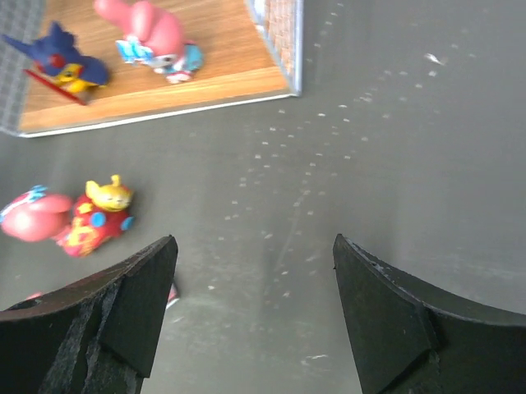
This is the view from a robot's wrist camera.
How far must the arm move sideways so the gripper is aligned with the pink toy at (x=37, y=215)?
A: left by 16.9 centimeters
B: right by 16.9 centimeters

A

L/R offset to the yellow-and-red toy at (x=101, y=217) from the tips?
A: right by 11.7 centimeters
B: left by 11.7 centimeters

B

